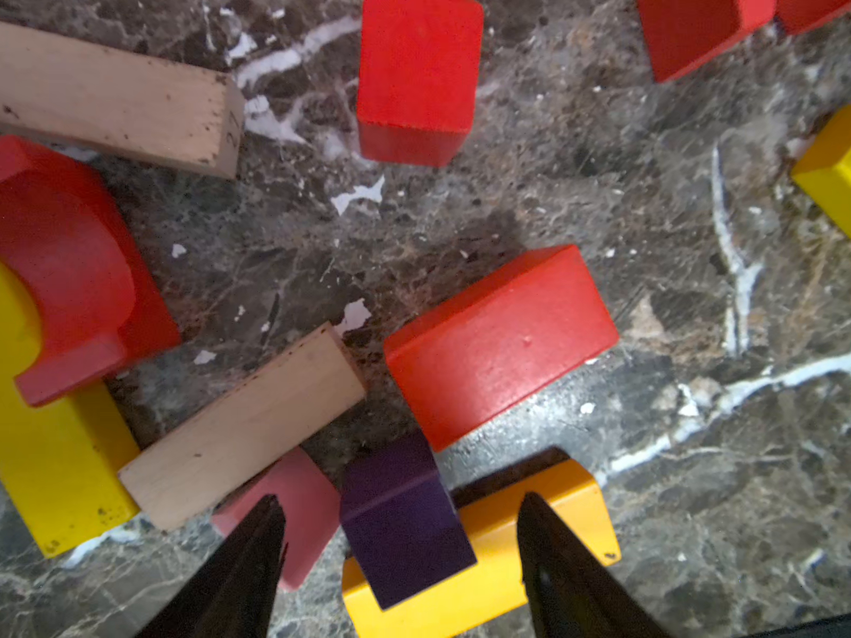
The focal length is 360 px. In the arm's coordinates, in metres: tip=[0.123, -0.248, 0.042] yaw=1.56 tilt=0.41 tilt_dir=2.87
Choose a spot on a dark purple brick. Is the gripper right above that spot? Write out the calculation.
Dark purple brick: pixel (400, 523)
Going straight down, the gripper lands at: (397, 507)
Offset right in the image ≈ 0.001 m
Offset up in the image ≈ -0.005 m
Image right, in the arm's axes = (cos(yaw), sin(yaw)) = (cos(1.56), sin(1.56)) = (0.011, 1.000)
Image up, in the arm's axes = (-sin(yaw), cos(yaw)) = (-1.000, 0.011)
Move = offset right × image right + offset up × image up = 0.001 × (0.011, 1.000) + (-0.005) × (-1.000, 0.011) = (0.005, 0.001) m
Goal = tip + move = (0.123, -0.248) + (0.005, 0.001) = (0.128, -0.247) m
Length of the move = √(0.005² + 0.001²) = 0.005 m
Lined up (within 0.02 m)? 0.005 < 0.02, so yes
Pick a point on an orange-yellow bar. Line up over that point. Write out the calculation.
Orange-yellow bar: pixel (502, 551)
Going straight down, the gripper lands at: (397, 507)
Offset right in the image ≈ 0.035 m
Offset up in the image ≈ -0.025 m
Image right, in the arm's axes = (cos(yaw), sin(yaw)) = (cos(1.56), sin(1.56)) = (0.011, 1.000)
Image up, in the arm's axes = (-sin(yaw), cos(yaw)) = (-1.000, 0.011)
Move = offset right × image right + offset up × image up = 0.035 × (0.011, 1.000) + (-0.025) × (-1.000, 0.011) = (0.025, 0.035) m
Goal = tip + move = (0.123, -0.248) + (0.025, 0.035) = (0.148, -0.213) m
Length of the move = √(0.025² + 0.035²) = 0.043 m
Lined up already (within 0.02 m)? 0.043 ≥ 0.02, so no
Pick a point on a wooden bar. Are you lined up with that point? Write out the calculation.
Wooden bar: pixel (243, 425)
Going straight down, the gripper lands at: (397, 507)
Offset right in the image ≈ -0.044 m
Offset up in the image ≈ 0.018 m
Image right, in the arm's axes = (cos(yaw), sin(yaw)) = (cos(1.56), sin(1.56)) = (0.011, 1.000)
Image up, in the arm's axes = (-sin(yaw), cos(yaw)) = (-1.000, 0.011)
Move = offset right × image right + offset up × image up = -0.044 × (0.011, 1.000) + 0.018 × (-1.000, 0.011) = (-0.018, -0.044) m
Goal = tip + move = (0.123, -0.248) + (-0.018, -0.044) = (0.105, -0.292) m
Length of the move = √((-0.018)² + (-0.044)²) = 0.048 m
Lined up (within 0.02 m)? 0.048 ≥ 0.02, so no
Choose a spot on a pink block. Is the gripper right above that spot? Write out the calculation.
Pink block: pixel (301, 507)
Going straight down, the gripper lands at: (397, 507)
Offset right in the image ≈ -0.029 m
Offset up in the image ≈ -0.010 m
Image right, in the arm's axes = (cos(yaw), sin(yaw)) = (cos(1.56), sin(1.56)) = (0.011, 1.000)
Image up, in the arm's axes = (-sin(yaw), cos(yaw)) = (-1.000, 0.011)
Move = offset right × image right + offset up × image up = -0.029 × (0.011, 1.000) + (-0.010) × (-1.000, 0.011) = (0.010, -0.029) m
Goal = tip + move = (0.123, -0.248) + (0.010, -0.029) = (0.133, -0.277) m
Length of the move = √(0.010² + (-0.029)²) = 0.031 m
Lined up (within 0.02 m)? 0.031 ≥ 0.02, so no
